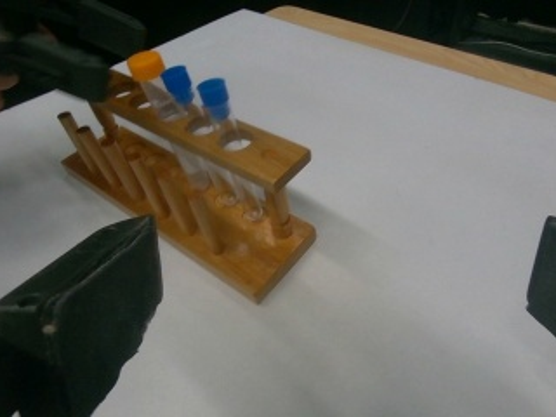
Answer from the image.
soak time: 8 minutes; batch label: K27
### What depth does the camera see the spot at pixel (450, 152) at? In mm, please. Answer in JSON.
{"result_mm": 336}

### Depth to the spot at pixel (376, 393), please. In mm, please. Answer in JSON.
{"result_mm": 205}

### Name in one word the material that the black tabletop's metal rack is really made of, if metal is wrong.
Wood

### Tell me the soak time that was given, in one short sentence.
The soak time is 8 minutes.

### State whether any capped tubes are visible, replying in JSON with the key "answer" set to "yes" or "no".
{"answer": "yes"}

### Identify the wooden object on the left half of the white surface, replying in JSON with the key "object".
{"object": "test tube rack"}

